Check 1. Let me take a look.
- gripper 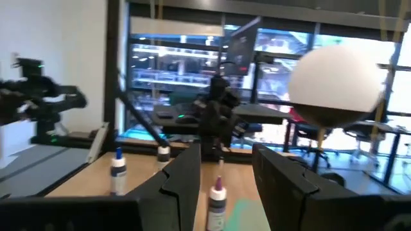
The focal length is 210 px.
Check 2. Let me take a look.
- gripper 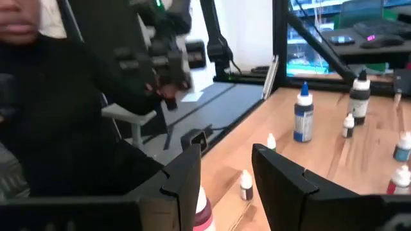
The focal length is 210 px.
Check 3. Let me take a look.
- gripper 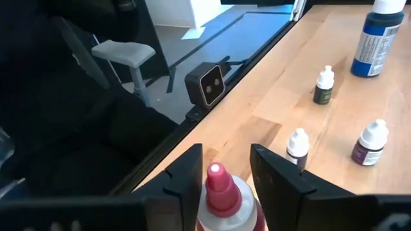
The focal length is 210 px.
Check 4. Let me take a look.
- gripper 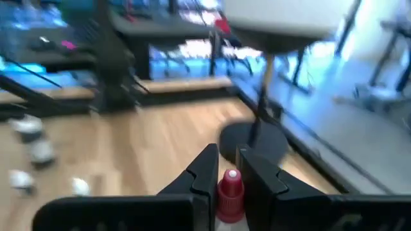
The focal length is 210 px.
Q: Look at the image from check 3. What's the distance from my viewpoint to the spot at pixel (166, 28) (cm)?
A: It's 319cm away.
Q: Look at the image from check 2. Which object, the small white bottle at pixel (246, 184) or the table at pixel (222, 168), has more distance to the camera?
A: Probably the table.
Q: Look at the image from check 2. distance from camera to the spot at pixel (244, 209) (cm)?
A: Maybe 30cm.
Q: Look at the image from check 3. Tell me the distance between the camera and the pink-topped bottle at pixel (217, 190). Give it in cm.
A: Roughly 8cm.
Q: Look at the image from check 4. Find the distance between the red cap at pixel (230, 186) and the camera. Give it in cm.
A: It's about 8cm away.
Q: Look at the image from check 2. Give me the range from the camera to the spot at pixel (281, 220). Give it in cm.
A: 7cm from the camera.
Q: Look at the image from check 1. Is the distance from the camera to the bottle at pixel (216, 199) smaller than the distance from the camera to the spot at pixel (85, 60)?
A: yes
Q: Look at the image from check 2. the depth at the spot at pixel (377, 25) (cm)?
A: The depth is 97cm.
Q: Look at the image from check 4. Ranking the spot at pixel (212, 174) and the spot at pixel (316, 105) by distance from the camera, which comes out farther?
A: The spot at pixel (316, 105) is the more distant one.
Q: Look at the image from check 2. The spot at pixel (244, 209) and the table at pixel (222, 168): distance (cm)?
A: Close to 10cm.
